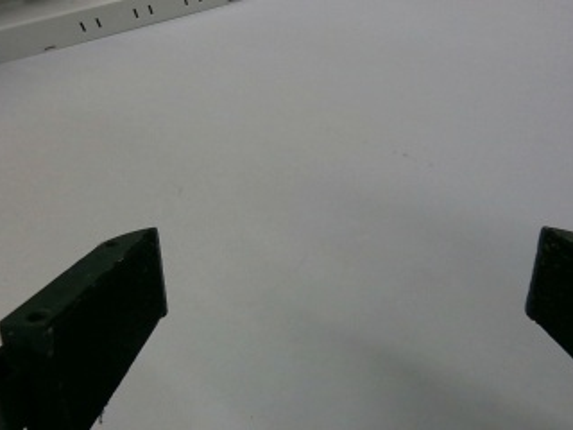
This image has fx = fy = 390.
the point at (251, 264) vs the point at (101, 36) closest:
The point at (251, 264)
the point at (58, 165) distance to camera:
22.9 cm
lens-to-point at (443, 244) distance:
16.2 cm
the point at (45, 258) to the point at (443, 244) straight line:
17.9 cm
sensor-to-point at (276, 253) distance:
17.0 cm
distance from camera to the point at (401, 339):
13.9 cm
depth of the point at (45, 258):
18.4 cm
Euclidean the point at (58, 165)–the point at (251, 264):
13.9 cm
